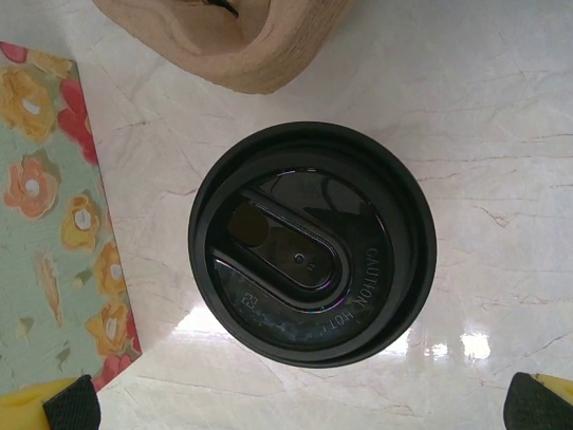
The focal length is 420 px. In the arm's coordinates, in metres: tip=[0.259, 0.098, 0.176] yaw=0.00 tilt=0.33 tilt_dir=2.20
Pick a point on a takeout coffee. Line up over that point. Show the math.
Takeout coffee: at (312, 245)
Going straight down, the gripper lands at: (328, 318)
Gap right in the picture ≈ -0.005 m
Gap up in the picture ≈ 0.025 m
Picture right, in the arm's axes = (cos(yaw), sin(yaw)) = (cos(0.00), sin(0.00)) = (1.000, 0.000)
Picture up, in the arm's axes = (-sin(yaw), cos(yaw)) = (0.000, 1.000)
Move = gap right × picture right + gap up × picture up = -0.005 × (1.000, 0.000) + 0.025 × (0.000, 1.000) = (-0.005, 0.025) m
Target = tip + move = (0.259, 0.098) + (-0.005, 0.025) = (0.254, 0.123) m
Length of the move = √((-0.005)² + 0.025²) = 0.025 m
Lined up before moving (within 0.02 m)? 0.025 ≥ 0.02, so no
